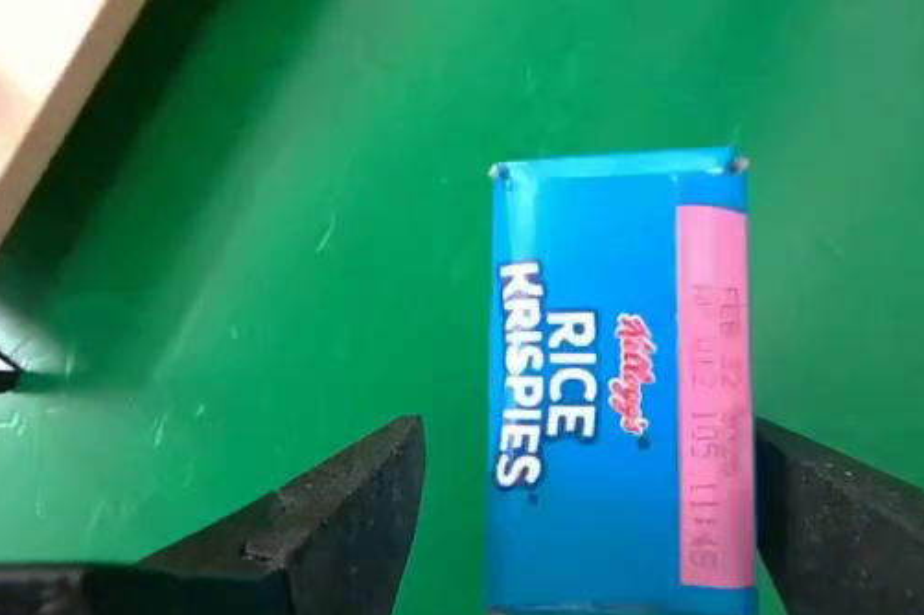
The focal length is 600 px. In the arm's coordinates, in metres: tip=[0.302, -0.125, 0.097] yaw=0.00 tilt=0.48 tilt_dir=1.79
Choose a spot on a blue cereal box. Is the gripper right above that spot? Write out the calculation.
Blue cereal box: at (621, 420)
Going straight down, the gripper lands at: (581, 441)
Gap right in the image ≈ 0.006 m
Gap up in the image ≈ 0.004 m
Image right, in the arm's axes = (cos(yaw), sin(yaw)) = (cos(0.00), sin(0.00)) = (1.000, 0.000)
Image up, in the arm's axes = (-sin(yaw), cos(yaw)) = (0.000, 1.000)
Move = gap right * image right + gap up * image up = 0.006 * (1.000, 0.000) + 0.004 * (0.000, 1.000) = (0.006, 0.004) m
Target = tip + move = (0.302, -0.125) + (0.006, 0.004) = (0.308, -0.121) m
Length of the move = sqrt(0.006^2 + 0.004^2) = 0.007 m
Lined up (within 0.02 m)? 0.007 < 0.02, so yes
